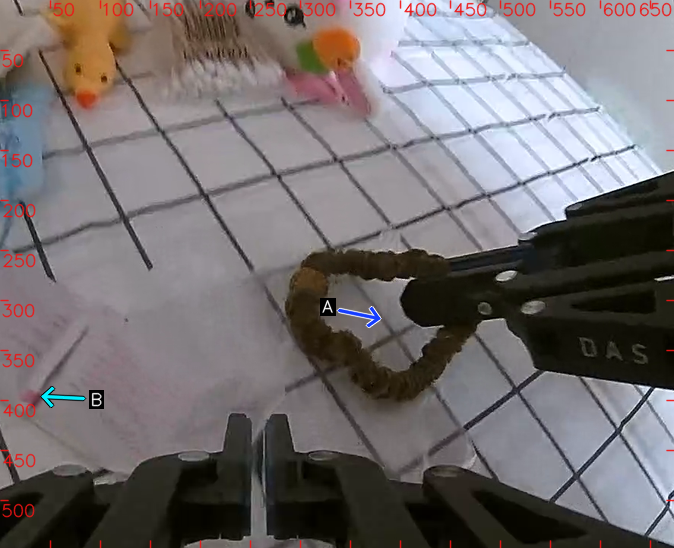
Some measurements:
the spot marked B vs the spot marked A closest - The spot marked B
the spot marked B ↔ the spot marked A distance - 13.3 centimeters
